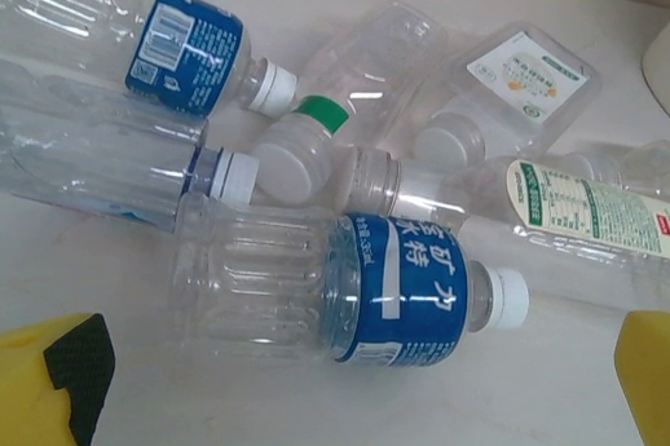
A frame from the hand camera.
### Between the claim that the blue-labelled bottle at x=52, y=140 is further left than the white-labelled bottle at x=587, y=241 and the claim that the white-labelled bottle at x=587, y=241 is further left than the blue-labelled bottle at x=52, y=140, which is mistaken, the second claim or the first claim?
the second claim

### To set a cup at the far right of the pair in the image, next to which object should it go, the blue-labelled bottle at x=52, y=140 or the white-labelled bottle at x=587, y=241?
the white-labelled bottle

